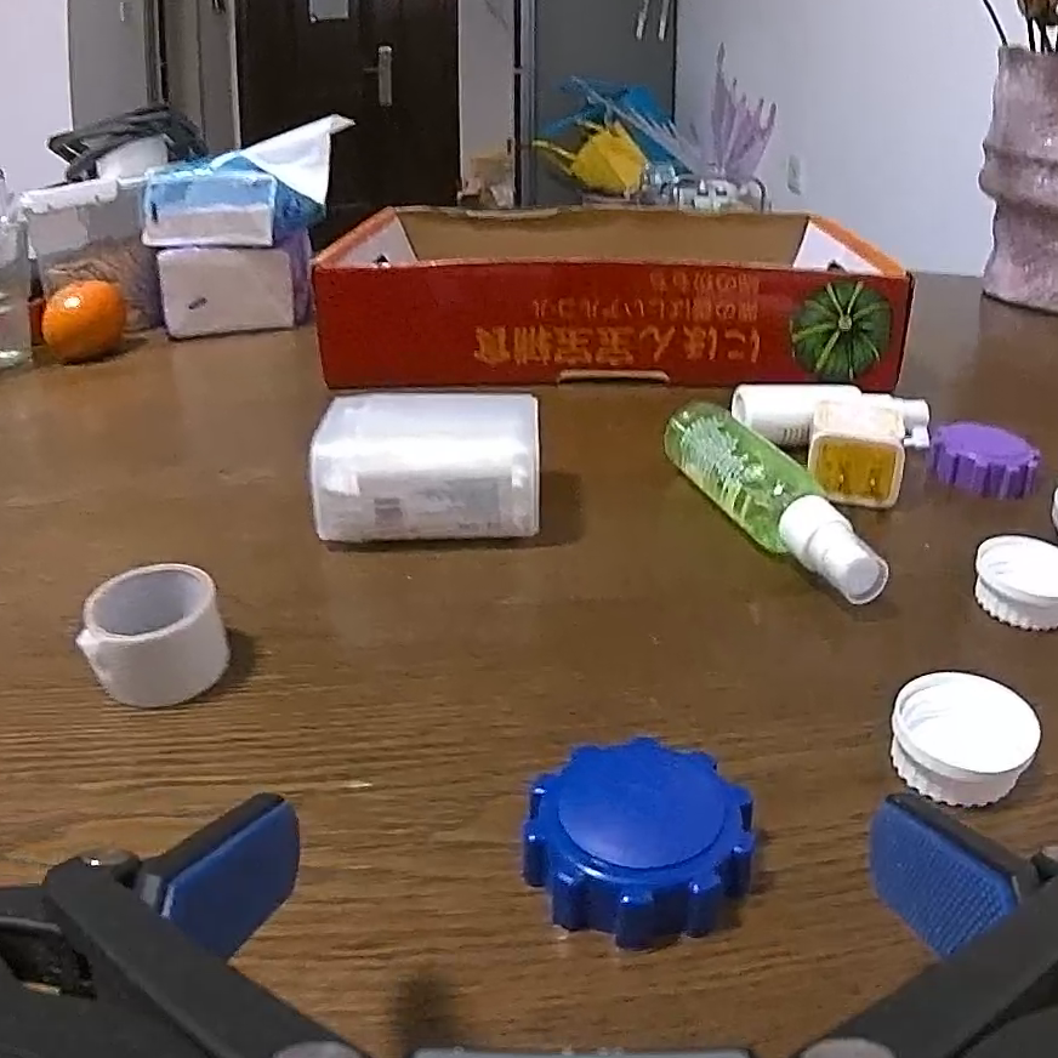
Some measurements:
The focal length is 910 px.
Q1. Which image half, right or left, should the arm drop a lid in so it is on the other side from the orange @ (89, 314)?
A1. right

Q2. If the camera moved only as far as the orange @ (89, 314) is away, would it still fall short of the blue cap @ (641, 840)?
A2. no

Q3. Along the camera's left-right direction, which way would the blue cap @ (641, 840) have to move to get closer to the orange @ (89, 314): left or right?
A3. left

